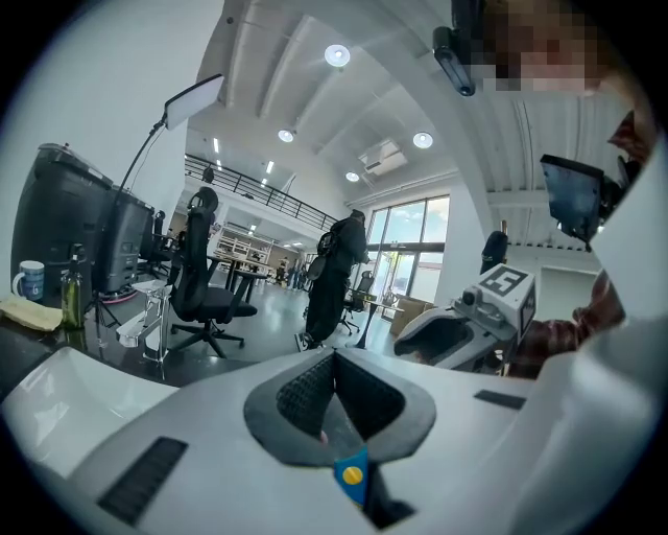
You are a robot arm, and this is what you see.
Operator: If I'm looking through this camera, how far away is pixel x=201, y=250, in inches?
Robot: 30.0in
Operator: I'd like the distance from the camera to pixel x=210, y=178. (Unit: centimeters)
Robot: 436.6cm
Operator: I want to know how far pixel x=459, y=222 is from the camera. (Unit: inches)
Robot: 136.4in
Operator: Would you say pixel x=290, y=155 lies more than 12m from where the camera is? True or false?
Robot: false
